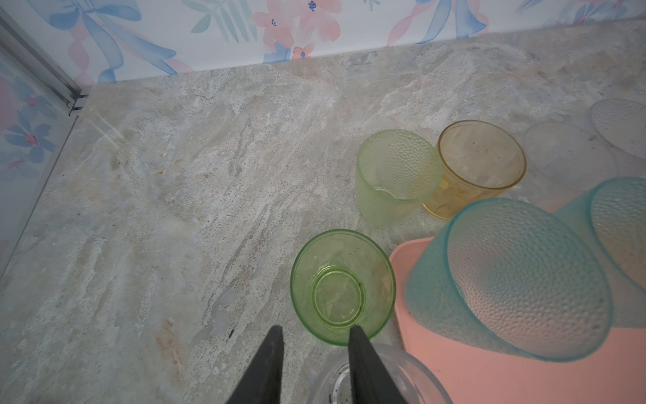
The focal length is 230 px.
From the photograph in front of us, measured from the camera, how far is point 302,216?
10.62 inches

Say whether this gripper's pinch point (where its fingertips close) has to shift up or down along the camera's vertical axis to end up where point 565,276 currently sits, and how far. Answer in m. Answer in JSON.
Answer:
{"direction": "up", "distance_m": 0.017}

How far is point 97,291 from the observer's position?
241mm

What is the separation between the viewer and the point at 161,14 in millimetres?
352

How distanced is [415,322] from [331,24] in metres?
0.44

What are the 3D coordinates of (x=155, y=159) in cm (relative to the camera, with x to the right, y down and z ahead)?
(-22.7, -6.2, 31.7)

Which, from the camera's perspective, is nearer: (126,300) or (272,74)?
(126,300)

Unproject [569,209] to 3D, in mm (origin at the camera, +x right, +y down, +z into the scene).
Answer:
(158, 2, 142)

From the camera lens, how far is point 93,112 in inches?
14.30

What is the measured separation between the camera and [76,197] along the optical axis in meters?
0.29

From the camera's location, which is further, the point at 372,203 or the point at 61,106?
the point at 61,106

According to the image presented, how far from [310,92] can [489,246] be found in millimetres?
323

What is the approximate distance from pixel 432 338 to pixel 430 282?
0.319 ft

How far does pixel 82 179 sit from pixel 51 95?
0.22 metres

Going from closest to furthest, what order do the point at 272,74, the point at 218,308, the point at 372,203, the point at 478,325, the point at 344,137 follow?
the point at 478,325, the point at 372,203, the point at 218,308, the point at 344,137, the point at 272,74

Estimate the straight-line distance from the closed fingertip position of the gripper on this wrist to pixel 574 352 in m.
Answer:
0.12

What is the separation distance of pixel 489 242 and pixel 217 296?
23.6 cm

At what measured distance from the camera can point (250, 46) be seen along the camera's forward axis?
403 millimetres

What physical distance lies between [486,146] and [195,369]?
1.122 feet

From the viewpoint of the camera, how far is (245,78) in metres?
0.39

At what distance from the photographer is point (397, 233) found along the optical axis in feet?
0.84

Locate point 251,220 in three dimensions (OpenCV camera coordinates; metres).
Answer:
(-0.079, 0.015, 0.270)

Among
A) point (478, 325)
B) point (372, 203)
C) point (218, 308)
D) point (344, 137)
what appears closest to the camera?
point (478, 325)

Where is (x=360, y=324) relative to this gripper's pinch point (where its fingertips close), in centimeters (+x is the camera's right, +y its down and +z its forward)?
(3.9, 4.5, 10.5)

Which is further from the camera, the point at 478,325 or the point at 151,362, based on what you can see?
the point at 151,362

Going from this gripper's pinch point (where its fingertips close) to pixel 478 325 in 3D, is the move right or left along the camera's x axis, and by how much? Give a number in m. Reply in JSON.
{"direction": "right", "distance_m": 0.080}

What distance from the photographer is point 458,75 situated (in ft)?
1.21
